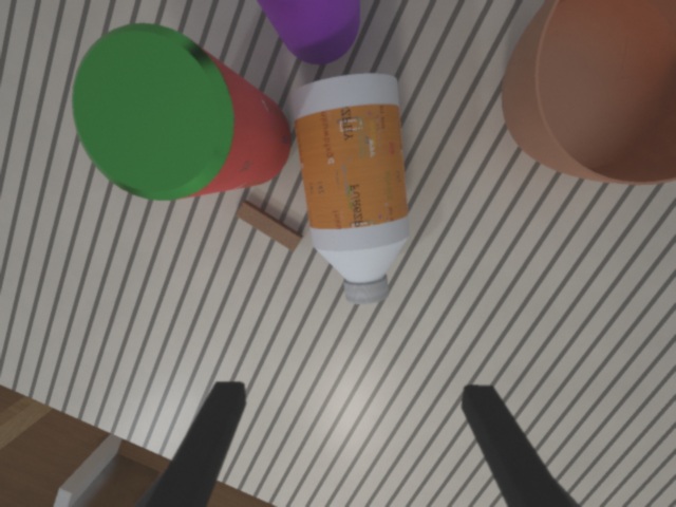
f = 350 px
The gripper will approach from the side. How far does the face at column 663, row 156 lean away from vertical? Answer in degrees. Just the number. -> 6
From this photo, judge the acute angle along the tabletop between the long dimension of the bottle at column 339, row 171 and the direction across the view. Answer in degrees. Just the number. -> 83
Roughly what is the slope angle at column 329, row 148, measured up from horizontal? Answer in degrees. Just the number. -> 19
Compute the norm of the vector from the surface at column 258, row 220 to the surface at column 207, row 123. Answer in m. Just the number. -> 0.13
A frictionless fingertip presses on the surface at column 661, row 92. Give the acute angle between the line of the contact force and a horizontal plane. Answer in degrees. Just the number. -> 90
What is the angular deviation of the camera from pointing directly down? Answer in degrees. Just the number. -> 15
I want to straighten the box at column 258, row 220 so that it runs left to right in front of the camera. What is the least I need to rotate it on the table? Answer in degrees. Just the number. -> 32
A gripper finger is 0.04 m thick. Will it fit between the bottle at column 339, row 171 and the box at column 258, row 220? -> no
